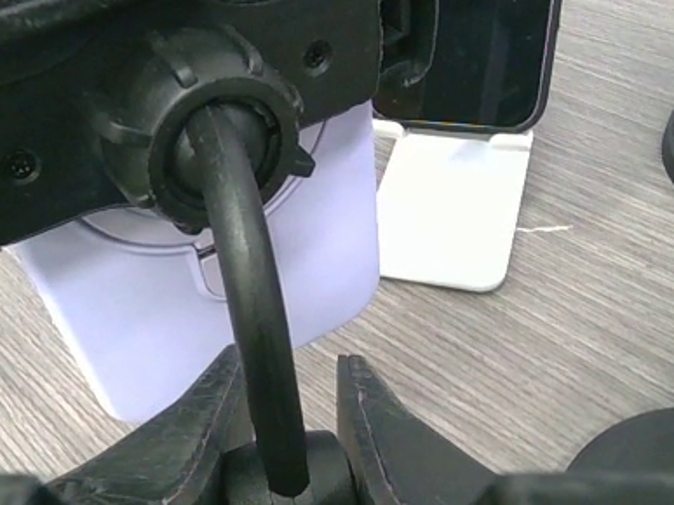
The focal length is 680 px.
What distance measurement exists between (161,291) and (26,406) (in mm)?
184

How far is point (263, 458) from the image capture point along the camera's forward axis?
0.086 metres

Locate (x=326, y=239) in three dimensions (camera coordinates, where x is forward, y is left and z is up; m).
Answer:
(0.144, 0.002, 0.003)

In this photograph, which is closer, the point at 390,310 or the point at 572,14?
the point at 390,310

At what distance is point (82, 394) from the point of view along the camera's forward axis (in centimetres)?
28.1

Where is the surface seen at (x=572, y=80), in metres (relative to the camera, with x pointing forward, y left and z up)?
(0.384, -0.128, 0.093)

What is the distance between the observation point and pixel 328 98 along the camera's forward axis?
11.0cm

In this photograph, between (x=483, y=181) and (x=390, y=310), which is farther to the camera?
(x=483, y=181)

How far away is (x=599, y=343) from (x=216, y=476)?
0.221m

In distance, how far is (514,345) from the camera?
0.907ft

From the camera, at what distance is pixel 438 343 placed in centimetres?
28.1

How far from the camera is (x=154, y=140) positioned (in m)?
0.084

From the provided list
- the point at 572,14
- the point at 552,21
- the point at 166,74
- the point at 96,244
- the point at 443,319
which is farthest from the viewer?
the point at 572,14

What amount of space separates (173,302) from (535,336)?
0.183m

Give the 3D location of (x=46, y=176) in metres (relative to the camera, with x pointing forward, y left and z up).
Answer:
(0.092, 0.040, 0.010)

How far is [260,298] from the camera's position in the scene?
0.080m

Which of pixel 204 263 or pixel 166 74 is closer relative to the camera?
pixel 166 74

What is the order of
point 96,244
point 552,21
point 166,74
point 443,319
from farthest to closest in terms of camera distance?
point 443,319 → point 552,21 → point 96,244 → point 166,74

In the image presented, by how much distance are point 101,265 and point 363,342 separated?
17.4cm

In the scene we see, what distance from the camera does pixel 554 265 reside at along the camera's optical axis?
11.86 inches

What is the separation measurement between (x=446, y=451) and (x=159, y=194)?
0.166 feet

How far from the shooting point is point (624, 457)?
0.745ft

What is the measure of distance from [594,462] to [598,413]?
0.029m
